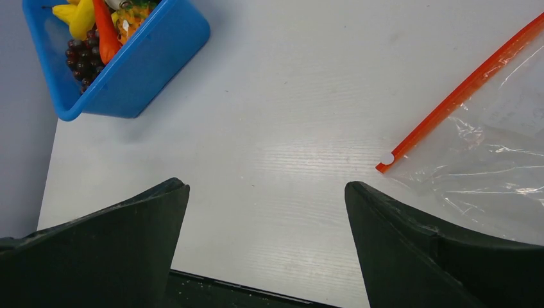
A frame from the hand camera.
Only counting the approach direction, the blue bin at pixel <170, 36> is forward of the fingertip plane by 34.3 cm.
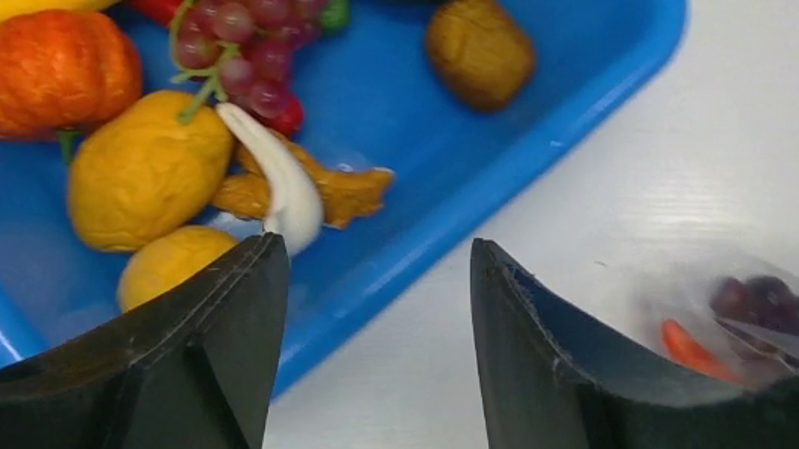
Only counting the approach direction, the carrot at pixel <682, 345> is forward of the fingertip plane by 7.7 cm.
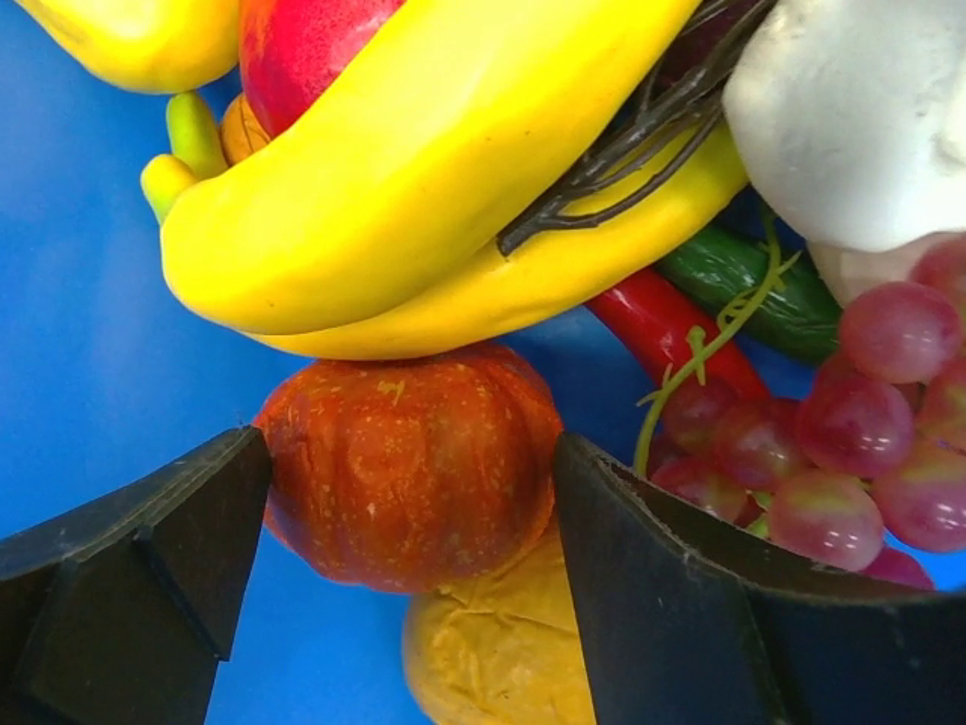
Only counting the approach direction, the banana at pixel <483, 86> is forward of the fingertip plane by 0.8 cm.
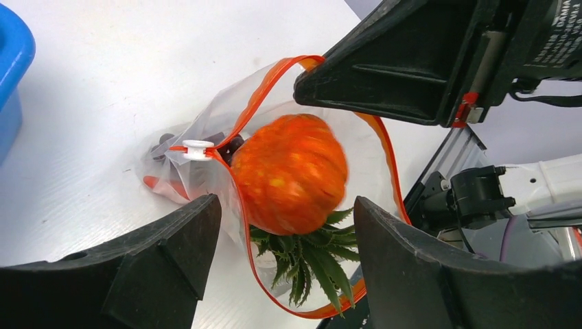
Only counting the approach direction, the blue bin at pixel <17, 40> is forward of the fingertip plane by 13.6 cm.
